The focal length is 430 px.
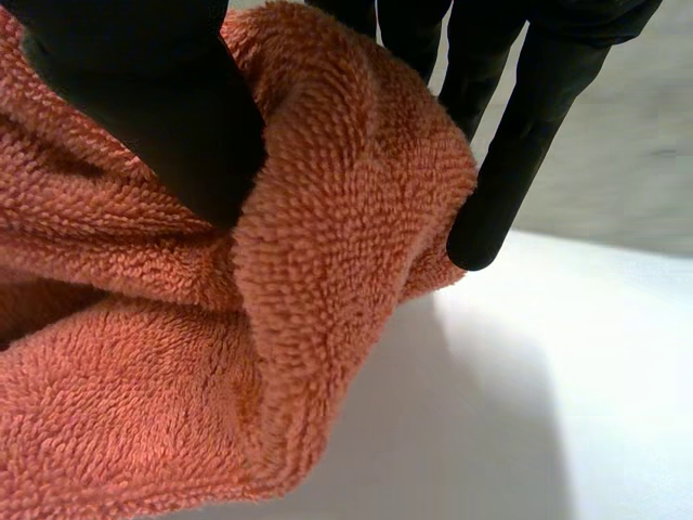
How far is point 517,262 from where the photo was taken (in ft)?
1.227

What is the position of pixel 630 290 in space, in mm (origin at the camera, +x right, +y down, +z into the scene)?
(227, 27, 333)

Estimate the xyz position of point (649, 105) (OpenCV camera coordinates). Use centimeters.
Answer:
(31.8, -15.7, 43.8)

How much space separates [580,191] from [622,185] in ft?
0.133

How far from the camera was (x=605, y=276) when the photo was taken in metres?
0.363

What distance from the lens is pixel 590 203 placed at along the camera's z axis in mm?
481

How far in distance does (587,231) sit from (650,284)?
0.142m

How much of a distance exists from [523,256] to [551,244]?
84 millimetres

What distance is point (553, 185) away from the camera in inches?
19.24

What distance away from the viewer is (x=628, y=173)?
0.461m

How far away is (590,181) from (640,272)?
0.129 metres

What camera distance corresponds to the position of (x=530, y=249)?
426 mm

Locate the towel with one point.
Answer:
(325, 281)

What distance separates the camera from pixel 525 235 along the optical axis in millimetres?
488

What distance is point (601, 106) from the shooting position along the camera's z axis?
453 mm
